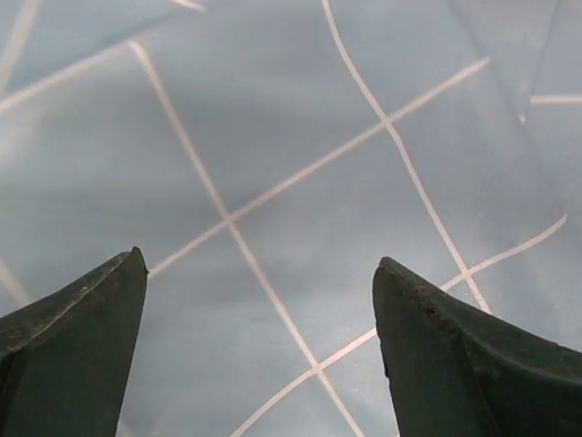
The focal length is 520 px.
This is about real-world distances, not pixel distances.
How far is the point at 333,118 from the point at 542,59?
114 mm

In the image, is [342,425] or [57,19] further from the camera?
[342,425]

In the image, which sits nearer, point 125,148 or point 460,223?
point 125,148

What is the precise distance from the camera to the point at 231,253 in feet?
0.73

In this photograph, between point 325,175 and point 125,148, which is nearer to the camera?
point 125,148

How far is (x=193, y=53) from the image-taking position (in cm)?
21.6

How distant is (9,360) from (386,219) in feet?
0.62

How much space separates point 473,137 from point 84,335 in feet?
0.67

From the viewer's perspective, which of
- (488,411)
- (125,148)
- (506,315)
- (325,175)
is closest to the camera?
(488,411)

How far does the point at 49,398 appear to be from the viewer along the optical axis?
8.5 centimetres

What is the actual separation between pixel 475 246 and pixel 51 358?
209mm

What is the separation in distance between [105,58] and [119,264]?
0.365 ft

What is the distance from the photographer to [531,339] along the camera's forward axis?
0.300ft

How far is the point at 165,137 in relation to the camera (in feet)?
0.69

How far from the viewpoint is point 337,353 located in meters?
0.24

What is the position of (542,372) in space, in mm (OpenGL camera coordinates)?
(33, -20, -71)

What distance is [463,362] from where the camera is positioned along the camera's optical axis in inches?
3.36

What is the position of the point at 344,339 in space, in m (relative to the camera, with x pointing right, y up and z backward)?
(0.024, -0.056, -0.244)

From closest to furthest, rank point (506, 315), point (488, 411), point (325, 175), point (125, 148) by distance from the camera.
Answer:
point (488, 411) < point (125, 148) < point (325, 175) < point (506, 315)

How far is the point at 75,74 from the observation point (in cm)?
20.2

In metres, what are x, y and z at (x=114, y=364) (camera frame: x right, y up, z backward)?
(-0.042, -0.035, -0.122)

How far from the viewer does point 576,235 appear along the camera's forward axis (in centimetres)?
26.0
